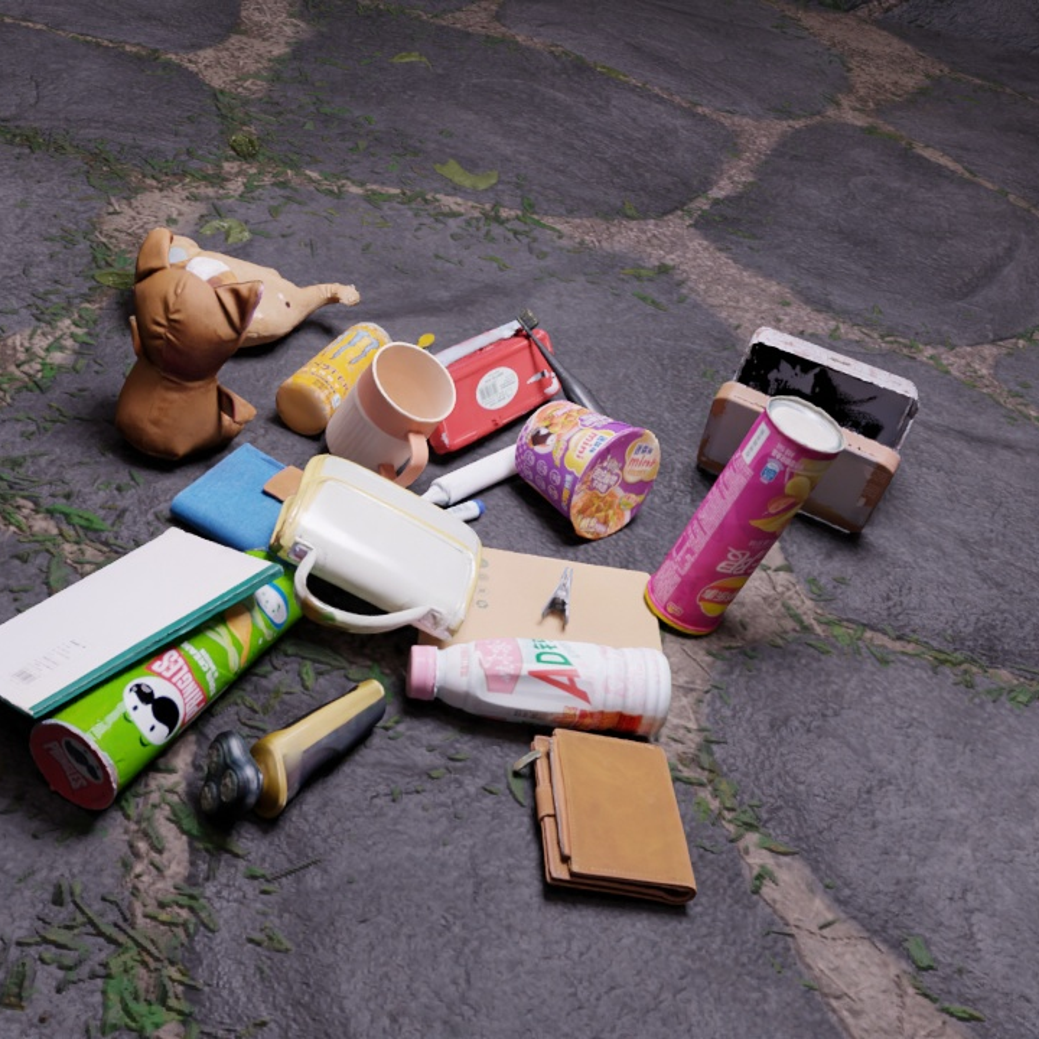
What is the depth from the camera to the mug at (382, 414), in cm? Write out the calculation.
Opposite edges: (422, 348), (364, 467)
Physical span across the line of sight ≈ 11.9 cm
Span in the image = √((422 - 364)² + (467 - 348)²) = 132 px
Focal length ≈ 1320 px
Distance = focal length × physical span / span in the image = 1320 × 11.9 / 132 = 119.0 cm
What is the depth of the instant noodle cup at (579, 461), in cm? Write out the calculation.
Opposite edges: (516, 442), (650, 491)
Physical span across the line of sight ≈ 13.1 cm
Span in the image = √((650 - 516)² + (491 - 442)²) = 143 px
Distance = focal length × physical span / span in the image = 1320 × 13.1 / 143 = 120.9 cm
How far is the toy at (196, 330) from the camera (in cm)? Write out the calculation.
Opposite edges: (169, 230), (140, 452)
Physical span across the line of sight ≈ 19.5 cm
Span in the image = √((169 - 140)² + (452 - 230)²) = 224 px
Distance = focal length × physical span / span in the image = 1320 × 19.5 / 224 = 114.9 cm
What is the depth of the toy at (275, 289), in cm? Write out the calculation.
Opposite edges: (145, 238), (357, 304)
Physical span across the line of sight ≈ 22.6 cm
Span in the image = √((357 - 145)² + (304 - 238)²) = 222 px
Distance = focal length × physical span / span in the image = 1320 × 22.6 / 222 = 134.4 cm
